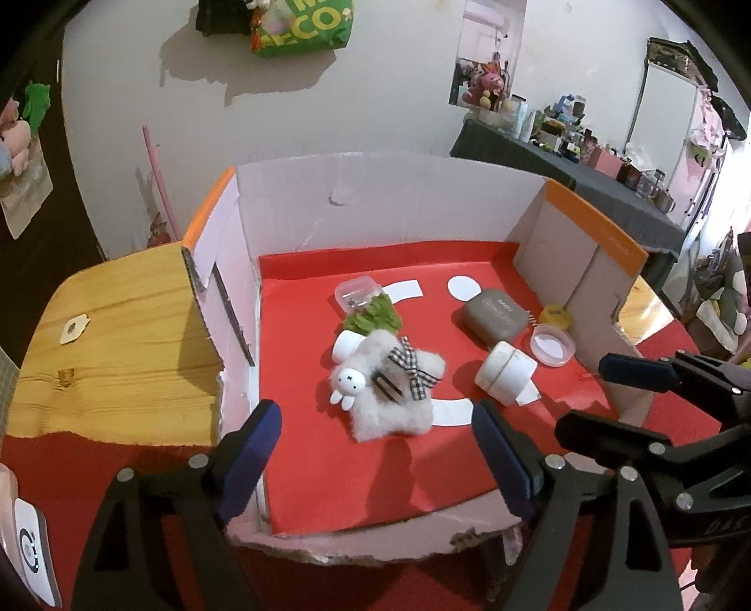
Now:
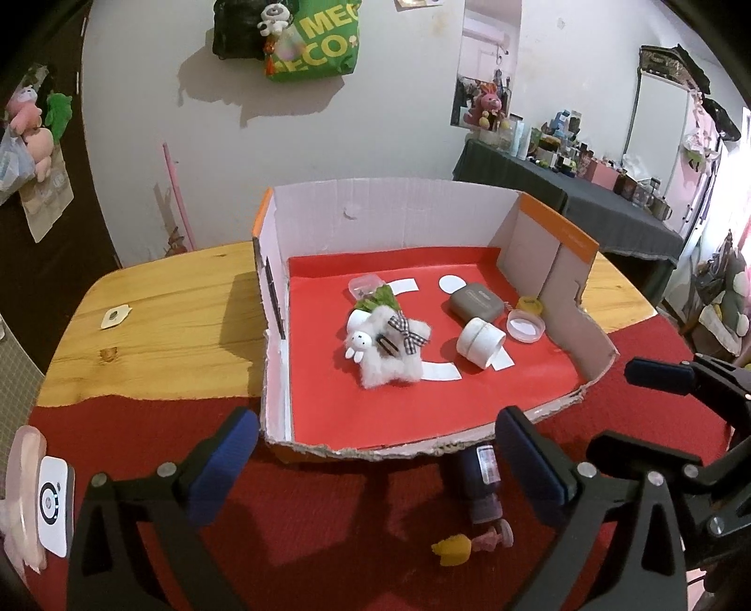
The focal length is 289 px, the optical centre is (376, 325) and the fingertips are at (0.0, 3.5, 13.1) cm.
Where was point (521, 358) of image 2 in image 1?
[548, 387]
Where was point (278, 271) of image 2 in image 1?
[245, 275]
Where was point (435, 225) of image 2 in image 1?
[444, 214]
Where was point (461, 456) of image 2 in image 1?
[484, 548]
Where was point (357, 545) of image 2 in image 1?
out of view
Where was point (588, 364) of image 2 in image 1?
[621, 394]
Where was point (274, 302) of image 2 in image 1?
[235, 325]
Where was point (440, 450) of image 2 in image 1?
[459, 545]
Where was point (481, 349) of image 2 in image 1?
[508, 384]
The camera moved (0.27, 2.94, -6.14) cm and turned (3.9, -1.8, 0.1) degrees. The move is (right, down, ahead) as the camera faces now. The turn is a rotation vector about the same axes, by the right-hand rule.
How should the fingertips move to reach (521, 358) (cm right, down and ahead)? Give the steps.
Match in image 1: (548, 387)
Lens distortion: too large to triangulate
Estimated depth: about 24.1 cm
Right of the camera: about 13.4 cm
Down from the camera: about 3.0 cm
Offset = (right, down, depth) - fingertips = (13.4, 3.0, 24.1) - (0.0, 3.5, 13.1) = (13.4, -0.5, 11.0) cm
Between the fingers? no
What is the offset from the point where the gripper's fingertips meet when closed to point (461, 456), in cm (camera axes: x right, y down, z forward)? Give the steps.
Match in image 1: (484, 548)
Lens distortion: too large to triangulate
Estimated depth: about 16.3 cm
Right of the camera: about 5.4 cm
Down from the camera: about 8.2 cm
Offset = (right, down, depth) - fingertips = (5.4, 8.2, 16.3) - (0.0, 3.5, 13.1) = (5.4, 4.7, 3.2) cm
Between the fingers? no
